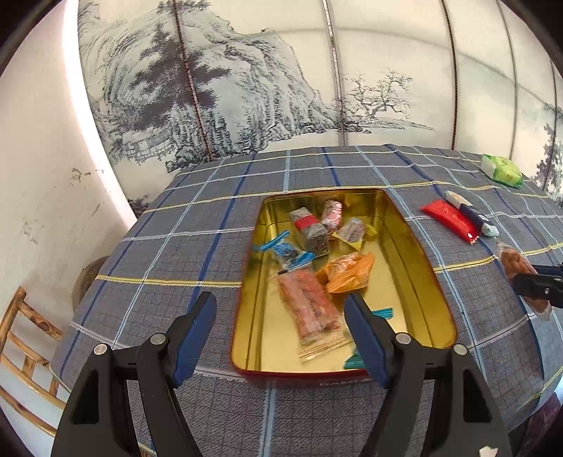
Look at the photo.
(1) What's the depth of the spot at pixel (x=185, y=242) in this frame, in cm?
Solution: 33.6 cm.
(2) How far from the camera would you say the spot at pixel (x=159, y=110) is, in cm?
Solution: 60.2 cm.
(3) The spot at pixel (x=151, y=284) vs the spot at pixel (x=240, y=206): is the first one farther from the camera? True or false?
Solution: False.
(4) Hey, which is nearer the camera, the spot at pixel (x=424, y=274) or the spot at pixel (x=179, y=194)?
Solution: The spot at pixel (x=424, y=274).
